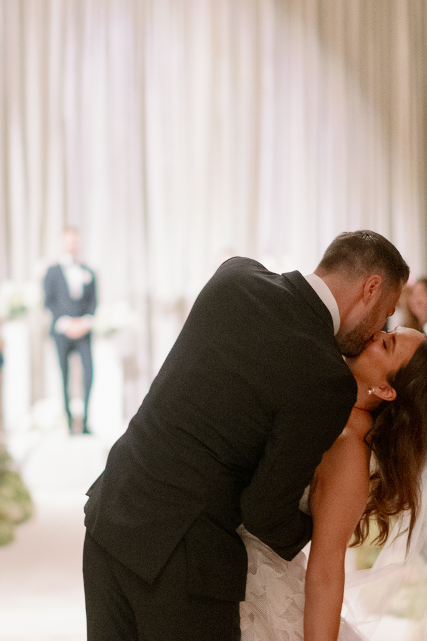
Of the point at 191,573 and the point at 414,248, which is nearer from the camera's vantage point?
the point at 191,573

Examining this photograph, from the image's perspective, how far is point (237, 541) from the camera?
2705 millimetres

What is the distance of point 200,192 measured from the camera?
44.3 feet

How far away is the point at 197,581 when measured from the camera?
264 cm

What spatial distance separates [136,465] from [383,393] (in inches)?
23.4

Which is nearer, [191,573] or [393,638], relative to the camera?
[191,573]

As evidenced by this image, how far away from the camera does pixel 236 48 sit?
44.2 ft

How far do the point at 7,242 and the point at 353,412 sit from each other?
35.1 ft

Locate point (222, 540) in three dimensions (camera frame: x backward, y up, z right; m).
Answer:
(-2.67, -0.44, 0.02)

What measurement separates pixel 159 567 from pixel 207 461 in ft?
0.75

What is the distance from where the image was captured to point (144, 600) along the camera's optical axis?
8.73 ft

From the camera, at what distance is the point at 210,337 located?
263 cm

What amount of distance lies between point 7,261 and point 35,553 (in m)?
6.10

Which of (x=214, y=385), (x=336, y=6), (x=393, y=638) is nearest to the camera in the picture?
(x=214, y=385)

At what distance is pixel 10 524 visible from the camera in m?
8.00

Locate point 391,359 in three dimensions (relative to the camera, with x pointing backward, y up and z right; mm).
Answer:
(-2982, -86, 388)

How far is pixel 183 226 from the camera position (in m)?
13.6

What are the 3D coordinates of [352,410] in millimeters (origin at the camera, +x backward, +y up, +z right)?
(-2891, -192, 296)

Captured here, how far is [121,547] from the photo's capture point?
2678 millimetres

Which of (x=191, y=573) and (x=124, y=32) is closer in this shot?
(x=191, y=573)

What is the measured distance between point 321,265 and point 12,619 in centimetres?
393

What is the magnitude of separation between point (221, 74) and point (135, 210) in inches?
61.0

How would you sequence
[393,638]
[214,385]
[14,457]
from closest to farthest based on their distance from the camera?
1. [214,385]
2. [393,638]
3. [14,457]
